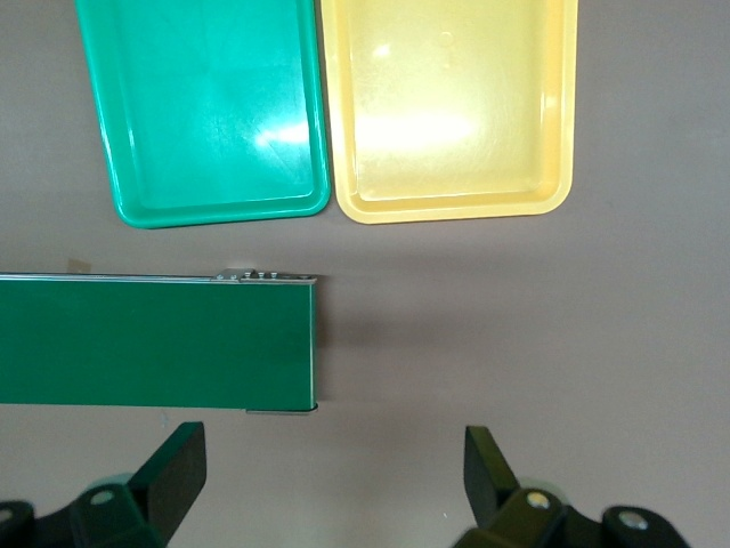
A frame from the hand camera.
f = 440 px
Input: I'd like the distance from the camera to the long dark-green conveyor belt near <154, 343>. Roughly is fine. Reply in plain English. Don't guess: give "n/a" if it isn't shown.
Output: Looking through the camera, the long dark-green conveyor belt near <154, 343> is about 49 cm away.
Input: Can you tell how far pixel <22, 506> is from the camera? Roughly is fine. Reply in plain English.
Output: The estimated depth of pixel <22, 506> from the camera is 11 cm.
Input: Where in the image do you see the yellow tray, and how far from the camera (in centimeters)? Don't guess: give "n/a" if it isn't shown.
Output: <449, 103>, 50 cm
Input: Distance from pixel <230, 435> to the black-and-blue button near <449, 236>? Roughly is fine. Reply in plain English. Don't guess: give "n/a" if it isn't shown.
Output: n/a
